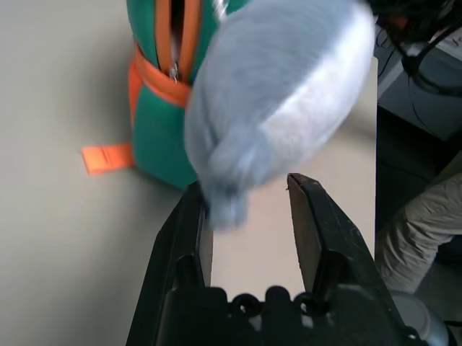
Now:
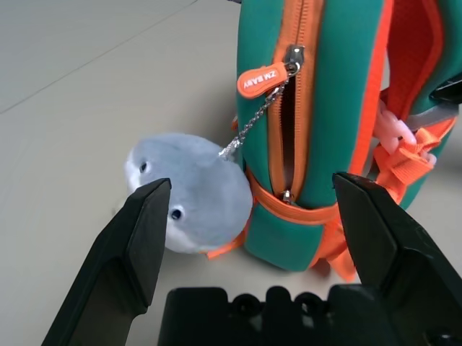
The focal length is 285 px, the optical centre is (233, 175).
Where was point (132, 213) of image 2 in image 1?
on the gripper
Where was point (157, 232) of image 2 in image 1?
on the gripper
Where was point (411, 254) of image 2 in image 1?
on the gripper
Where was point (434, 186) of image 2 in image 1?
[342, 138]
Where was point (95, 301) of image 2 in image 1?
on the gripper
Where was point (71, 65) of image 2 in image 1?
out of view
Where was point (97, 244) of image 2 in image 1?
on the gripper
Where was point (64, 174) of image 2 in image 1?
out of view
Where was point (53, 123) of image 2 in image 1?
out of view
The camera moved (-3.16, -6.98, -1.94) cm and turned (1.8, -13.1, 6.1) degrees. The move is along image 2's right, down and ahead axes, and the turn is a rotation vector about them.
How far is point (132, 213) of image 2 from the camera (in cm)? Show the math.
Match in image 1: it moves with the camera, so can't triangulate
Estimated depth: about 9.2 cm
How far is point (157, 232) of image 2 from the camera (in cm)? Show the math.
Match in image 1: it moves with the camera, so can't triangulate
Estimated depth: about 10.4 cm
